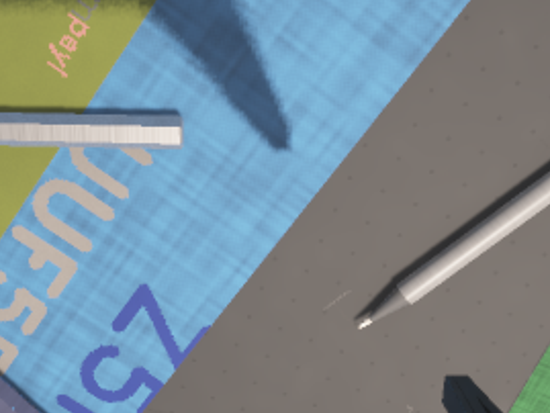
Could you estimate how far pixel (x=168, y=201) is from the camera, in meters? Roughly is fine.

0.21 metres

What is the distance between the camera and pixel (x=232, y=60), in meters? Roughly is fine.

0.19 metres

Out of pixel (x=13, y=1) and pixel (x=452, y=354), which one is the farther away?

pixel (x=452, y=354)

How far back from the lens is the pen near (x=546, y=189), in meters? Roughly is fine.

0.20 metres

